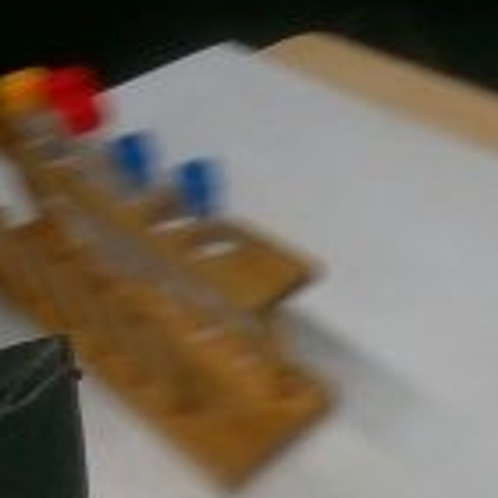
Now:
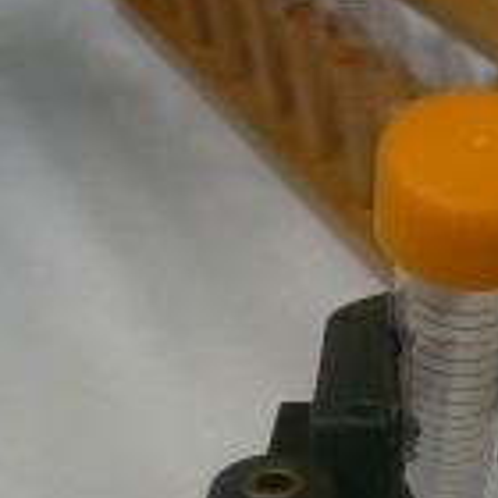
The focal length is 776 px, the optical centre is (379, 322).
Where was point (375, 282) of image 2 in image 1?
[192, 469]
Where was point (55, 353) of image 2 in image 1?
out of view
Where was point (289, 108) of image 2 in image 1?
[114, 345]
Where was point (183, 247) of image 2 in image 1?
hidden
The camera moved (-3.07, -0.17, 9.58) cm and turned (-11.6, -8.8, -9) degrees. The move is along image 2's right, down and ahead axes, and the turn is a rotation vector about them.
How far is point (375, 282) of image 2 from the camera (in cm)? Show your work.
Same point in image 1: (192, 469)
Lens distortion: small
Corrected for the turn = (192, 469) rotated by (11.6, 8.8, 9) degrees = (309, 288)
Shift in x = 309 − 375 = -66 px
Pixels from centre = 309 − 379 = -70 px
Depth = (focal length × move right − pixels from centre × move ahead) / shift = (776 × (-3.07) − (-70) × 9.58) / (-66) = (-2382.32 − (-670.6)) / (-66) = -1711.72 / (-66) = 25.9 cm
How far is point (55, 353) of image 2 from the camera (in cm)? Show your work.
Same point in image 1: out of view, so can't triangulate
Estimated depth ≈ 24.8 cm
